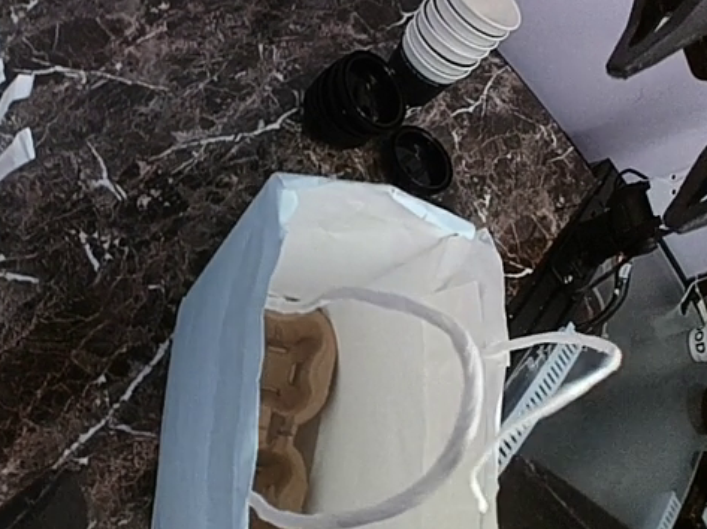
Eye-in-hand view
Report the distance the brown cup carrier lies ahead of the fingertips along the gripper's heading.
0.270 metres more.
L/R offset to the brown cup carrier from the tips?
Around 0.010 metres right.
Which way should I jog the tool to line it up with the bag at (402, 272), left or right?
The answer is right.
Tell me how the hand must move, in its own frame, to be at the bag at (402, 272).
Move 0.068 metres right, 0.058 metres down and 0.202 metres forward.
